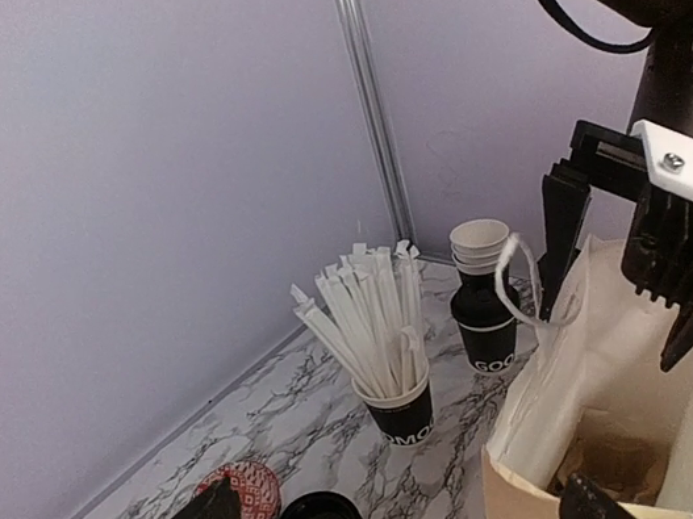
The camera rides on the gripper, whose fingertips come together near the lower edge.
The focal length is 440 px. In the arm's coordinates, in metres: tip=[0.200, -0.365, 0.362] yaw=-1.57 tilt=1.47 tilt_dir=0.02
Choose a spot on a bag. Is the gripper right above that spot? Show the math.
Bag: at (592, 384)
Spot straight below the gripper: below the image
Offset right in the image ≈ 0.148 m
Offset up in the image ≈ 0.244 m
Image right, in the arm's axes = (cos(yaw), sin(yaw)) = (cos(-1.57), sin(-1.57)) = (0.001, -1.000)
Image up, in the arm's axes = (-sin(yaw), cos(yaw)) = (1.000, 0.001)
Move = offset right × image right + offset up × image up = 0.148 × (0.001, -1.000) + 0.244 × (1.000, 0.001) = (0.244, -0.148) m
Goal = tip + move = (0.200, -0.365) + (0.244, -0.148) = (0.444, -0.513) m
Length of the move = √(0.244² + (-0.148)²) = 0.285 m
Lined up (within 0.02 m)? 0.285 ≥ 0.02, so no
